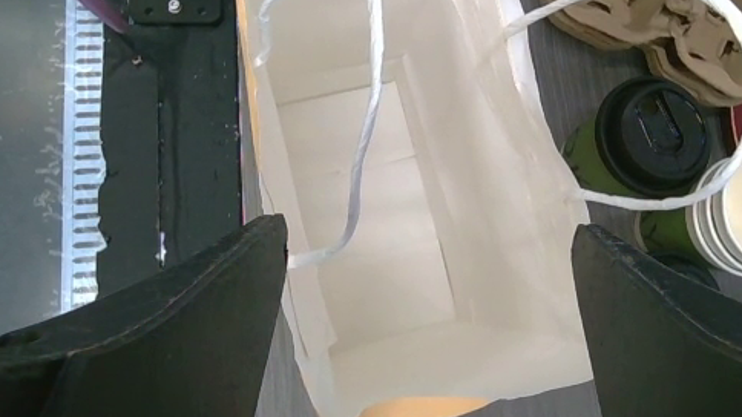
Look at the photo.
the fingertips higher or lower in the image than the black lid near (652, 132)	Lower.
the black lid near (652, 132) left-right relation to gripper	Right.
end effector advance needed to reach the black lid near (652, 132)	20.8cm.
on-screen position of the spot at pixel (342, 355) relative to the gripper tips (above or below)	Below.
